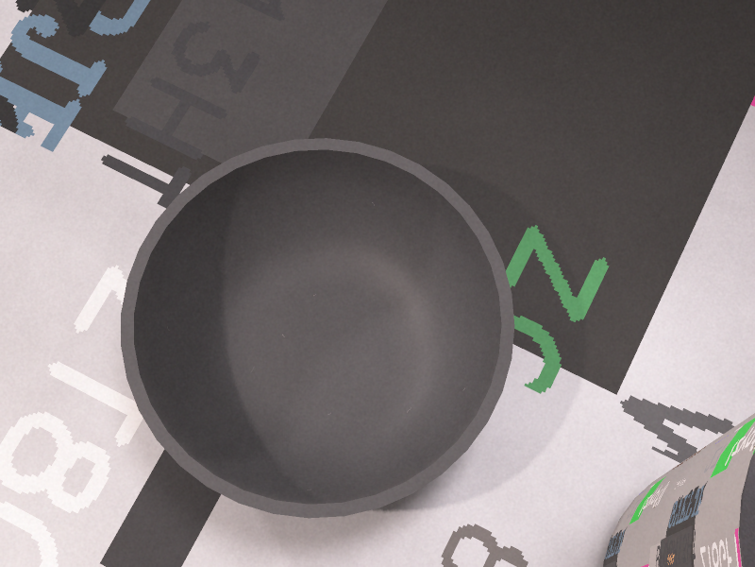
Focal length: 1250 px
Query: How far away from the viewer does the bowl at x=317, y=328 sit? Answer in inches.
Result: approx. 12.4 inches
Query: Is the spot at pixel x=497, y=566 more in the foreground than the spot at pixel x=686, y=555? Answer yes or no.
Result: no
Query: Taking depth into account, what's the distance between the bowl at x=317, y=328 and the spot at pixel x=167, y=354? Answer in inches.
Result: approx. 1.5 inches
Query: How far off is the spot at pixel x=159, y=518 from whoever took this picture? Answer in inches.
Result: approx. 12.0 inches
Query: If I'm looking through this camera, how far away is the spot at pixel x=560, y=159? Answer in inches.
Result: approx. 13.1 inches
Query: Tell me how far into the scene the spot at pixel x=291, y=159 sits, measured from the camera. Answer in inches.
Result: approx. 11.9 inches
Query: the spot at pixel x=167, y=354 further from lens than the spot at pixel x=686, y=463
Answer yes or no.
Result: yes
